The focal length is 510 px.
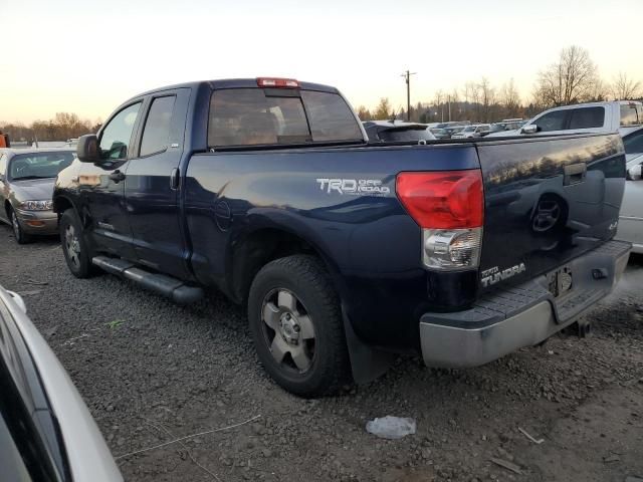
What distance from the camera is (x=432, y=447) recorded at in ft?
8.74

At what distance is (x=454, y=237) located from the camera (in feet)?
7.45

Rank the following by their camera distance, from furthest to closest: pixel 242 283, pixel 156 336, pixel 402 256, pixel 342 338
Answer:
pixel 156 336, pixel 242 283, pixel 342 338, pixel 402 256

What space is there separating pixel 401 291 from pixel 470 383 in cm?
120

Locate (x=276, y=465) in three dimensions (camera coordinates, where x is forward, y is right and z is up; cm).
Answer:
(258, -23, -113)

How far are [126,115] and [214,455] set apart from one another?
3.45 metres

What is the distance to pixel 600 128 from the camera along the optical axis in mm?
9594

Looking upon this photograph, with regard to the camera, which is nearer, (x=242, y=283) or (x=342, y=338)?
(x=342, y=338)

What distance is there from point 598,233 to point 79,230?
4991 millimetres

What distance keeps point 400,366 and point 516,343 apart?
124cm

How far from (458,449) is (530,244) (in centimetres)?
113

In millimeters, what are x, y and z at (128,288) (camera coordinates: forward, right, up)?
(5613, -2125, -524)

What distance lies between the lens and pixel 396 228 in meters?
2.39

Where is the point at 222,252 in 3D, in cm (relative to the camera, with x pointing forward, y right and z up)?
(345, -67, -8)

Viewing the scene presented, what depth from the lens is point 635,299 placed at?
4586mm

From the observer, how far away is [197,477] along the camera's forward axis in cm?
251

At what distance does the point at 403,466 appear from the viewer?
8.30ft

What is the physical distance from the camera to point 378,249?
247 cm

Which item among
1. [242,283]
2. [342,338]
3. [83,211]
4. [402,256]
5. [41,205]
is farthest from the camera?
[41,205]

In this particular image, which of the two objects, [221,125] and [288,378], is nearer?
[288,378]

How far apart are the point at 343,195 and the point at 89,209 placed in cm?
360

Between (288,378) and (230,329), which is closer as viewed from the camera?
(288,378)

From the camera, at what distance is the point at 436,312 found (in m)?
2.39
